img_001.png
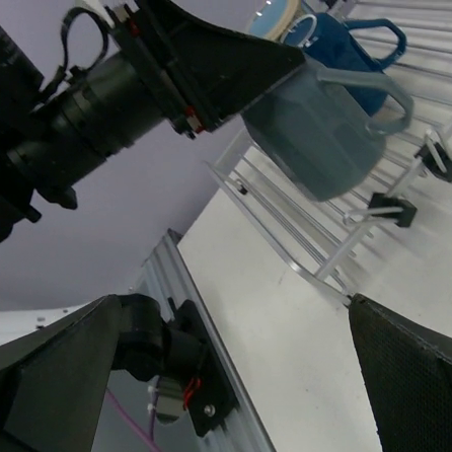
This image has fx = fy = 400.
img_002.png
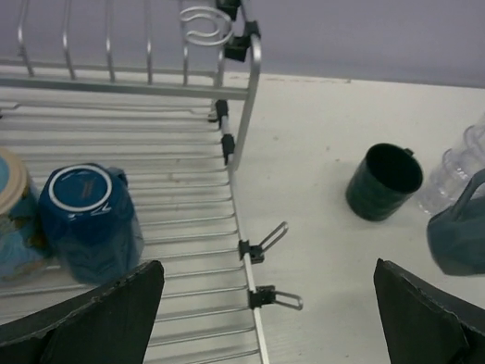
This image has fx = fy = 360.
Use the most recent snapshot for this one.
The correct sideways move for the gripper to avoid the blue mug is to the right.
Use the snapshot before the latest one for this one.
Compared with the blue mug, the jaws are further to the left in the image.
